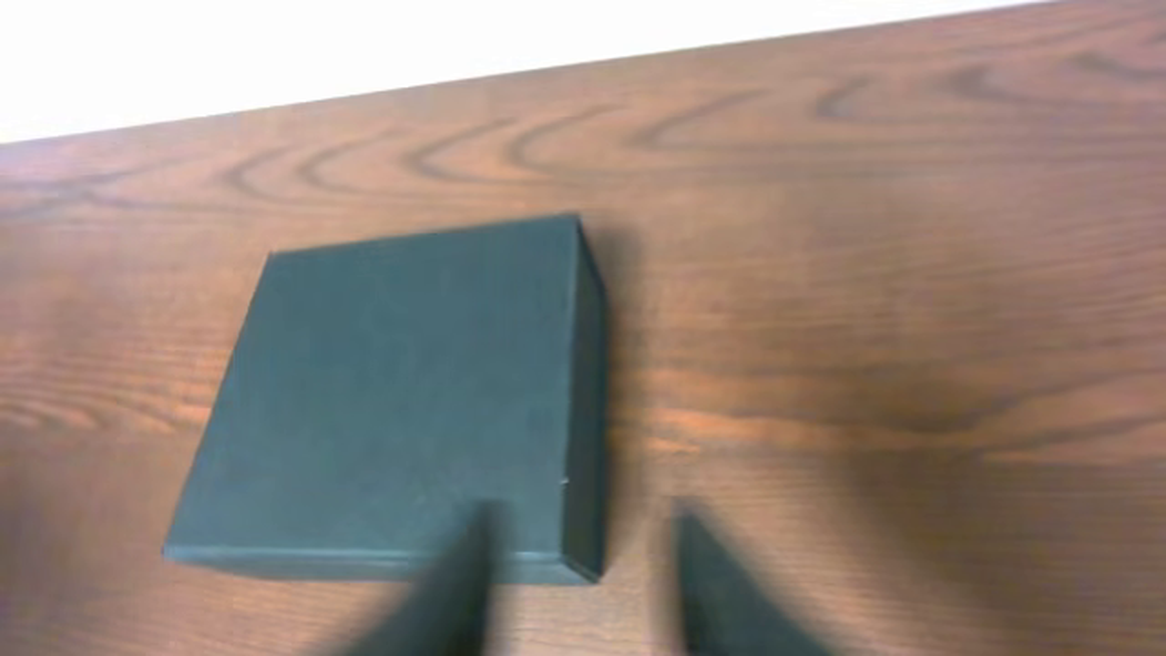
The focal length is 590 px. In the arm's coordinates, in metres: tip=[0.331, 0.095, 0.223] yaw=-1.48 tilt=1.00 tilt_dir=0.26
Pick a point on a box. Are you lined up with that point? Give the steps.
Box: at (410, 399)
Spot straight below the gripper: (697, 640)
Offset right in the picture ≈ -0.124 m
Offset up in the picture ≈ 0.102 m
Picture right, in the arm's axes = (cos(yaw), sin(yaw)) = (cos(-1.48), sin(-1.48)) = (0.091, -0.996)
Picture up, in the arm's axes = (-sin(yaw), cos(yaw)) = (0.996, 0.091)
Move = offset right · picture right + offset up · picture up = -0.124 · (0.091, -0.996) + 0.102 · (0.996, 0.091) = (0.090, 0.133) m
New position = tip + move = (0.331, 0.095) + (0.090, 0.133) = (0.421, 0.228) m
Distance to move = √(0.090² + 0.133²) = 0.161 m
Lined up (within 0.02 m)? 0.161 ≥ 0.02, so no
